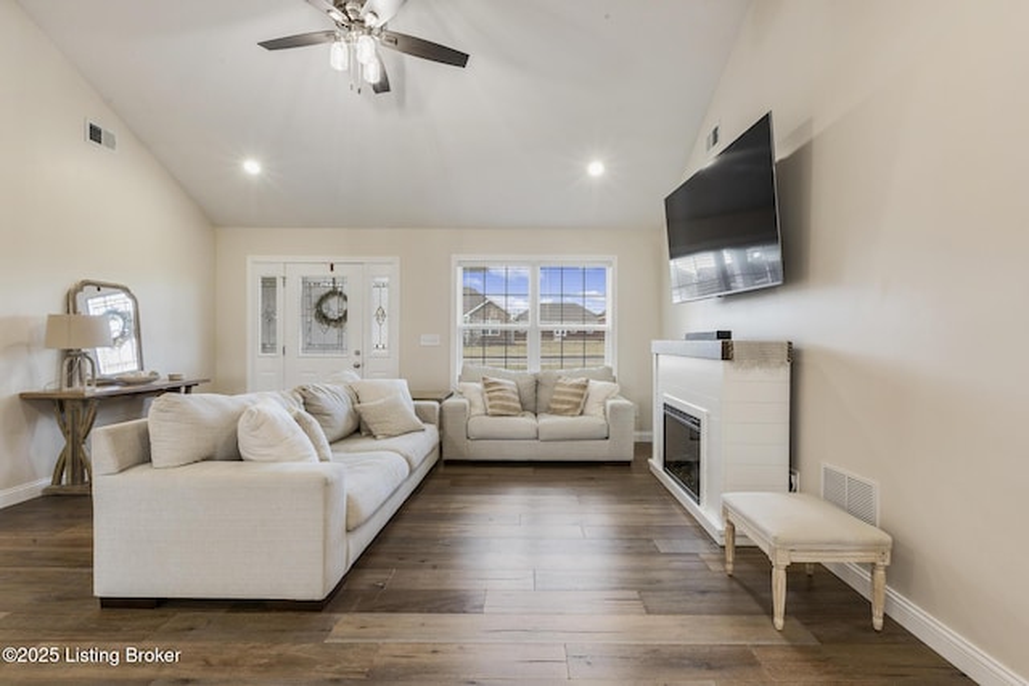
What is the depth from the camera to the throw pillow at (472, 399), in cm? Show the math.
Opposite edges: (466, 381), (472, 416)
Physical span parallel to the image plane ≈ 35.3 cm
Apparent span = √((472 - 466)² + (416 - 381)²) = 36 px
Focal length ≈ 500 px
Depth = focal length × physical span / apparent span = 500 × 35.3 / 36 = 490.3 cm
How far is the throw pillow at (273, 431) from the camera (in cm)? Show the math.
Opposite edges: (238, 448), (315, 448)
Physical span parallel to the image plane ≈ 36.1 cm
Apparent span = 315 - 238 = 77 px
Depth = focal length × physical span / apparent span = 500 × 36.1 / 77 = 234.4 cm
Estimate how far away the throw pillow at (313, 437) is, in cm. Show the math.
Opposite edges: (299, 408), (330, 460)
Physical span parallel to the image plane ≈ 33.4 cm
Apparent span = √((330 - 299)² + (460 - 408)²) = 61 px
Depth = focal length × physical span / apparent span = 500 × 33.4 / 61 = 273.8 cm
